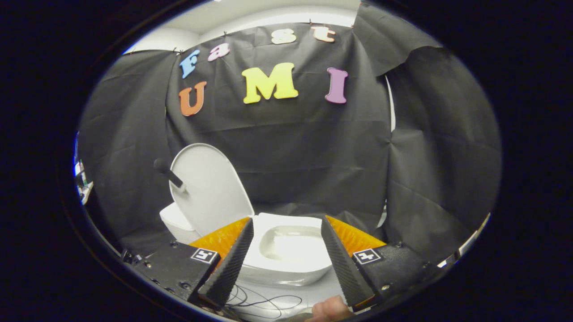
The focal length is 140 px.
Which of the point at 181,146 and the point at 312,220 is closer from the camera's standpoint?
the point at 312,220

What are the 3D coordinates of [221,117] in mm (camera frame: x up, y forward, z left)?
(408, 974, 537)

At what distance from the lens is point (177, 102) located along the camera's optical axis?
0.897 m

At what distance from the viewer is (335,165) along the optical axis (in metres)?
1.056

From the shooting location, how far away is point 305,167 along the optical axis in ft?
3.547

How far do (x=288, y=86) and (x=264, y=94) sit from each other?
182mm

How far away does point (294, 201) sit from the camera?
1198mm

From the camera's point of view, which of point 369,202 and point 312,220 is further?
point 369,202

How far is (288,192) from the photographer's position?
1.170 m

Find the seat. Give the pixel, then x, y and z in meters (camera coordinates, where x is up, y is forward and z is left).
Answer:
(288, 246), at (-0.426, 0.543, 0.007)

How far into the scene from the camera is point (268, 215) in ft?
2.076

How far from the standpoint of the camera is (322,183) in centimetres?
112.4

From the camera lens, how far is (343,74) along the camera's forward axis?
761 mm

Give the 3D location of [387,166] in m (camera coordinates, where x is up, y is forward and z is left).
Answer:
(-0.022, 0.795, -0.643)

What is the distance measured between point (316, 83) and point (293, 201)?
42.82 inches

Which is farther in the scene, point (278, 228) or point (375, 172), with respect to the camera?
point (375, 172)

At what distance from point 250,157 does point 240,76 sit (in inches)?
29.35

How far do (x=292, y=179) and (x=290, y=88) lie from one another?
0.772 meters

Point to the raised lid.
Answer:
(208, 188)
